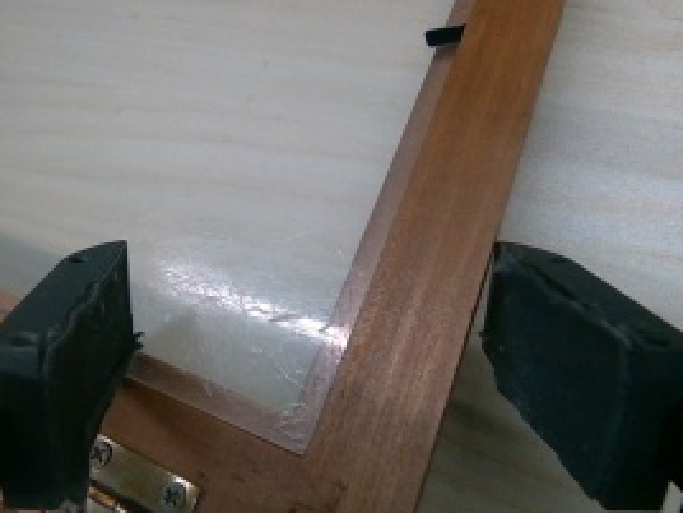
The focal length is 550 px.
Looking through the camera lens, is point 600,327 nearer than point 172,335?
Yes

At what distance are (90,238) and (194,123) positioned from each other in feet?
0.16

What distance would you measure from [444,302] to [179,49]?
133mm

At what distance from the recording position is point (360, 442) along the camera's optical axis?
0.09m

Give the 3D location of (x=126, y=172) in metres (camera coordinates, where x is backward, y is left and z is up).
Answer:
(-0.167, 0.068, 0.027)

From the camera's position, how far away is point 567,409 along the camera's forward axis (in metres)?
0.08

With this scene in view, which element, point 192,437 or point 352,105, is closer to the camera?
point 192,437

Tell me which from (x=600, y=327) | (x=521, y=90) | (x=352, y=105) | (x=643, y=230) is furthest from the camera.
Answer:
(x=352, y=105)

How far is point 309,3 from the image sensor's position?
17.0 cm

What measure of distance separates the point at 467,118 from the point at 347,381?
5.5cm

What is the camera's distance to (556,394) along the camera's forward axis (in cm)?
7.9

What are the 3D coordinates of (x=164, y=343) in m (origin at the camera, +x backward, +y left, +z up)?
(-0.147, 0.049, -0.024)

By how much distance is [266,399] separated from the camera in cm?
13.7

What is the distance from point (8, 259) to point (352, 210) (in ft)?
0.37

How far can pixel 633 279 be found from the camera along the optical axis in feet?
0.42

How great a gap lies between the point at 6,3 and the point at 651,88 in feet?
0.75

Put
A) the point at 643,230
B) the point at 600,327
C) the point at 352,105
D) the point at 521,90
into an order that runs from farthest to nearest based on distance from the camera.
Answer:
the point at 352,105, the point at 643,230, the point at 521,90, the point at 600,327

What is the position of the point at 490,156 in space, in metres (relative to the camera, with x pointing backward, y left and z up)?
(-0.105, -0.027, 0.018)

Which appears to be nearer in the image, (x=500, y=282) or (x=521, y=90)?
(x=500, y=282)

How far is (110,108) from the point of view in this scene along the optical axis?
0.577 ft

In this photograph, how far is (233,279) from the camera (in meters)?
0.15

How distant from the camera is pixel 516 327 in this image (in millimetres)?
87

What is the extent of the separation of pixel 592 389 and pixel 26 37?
22.1 cm
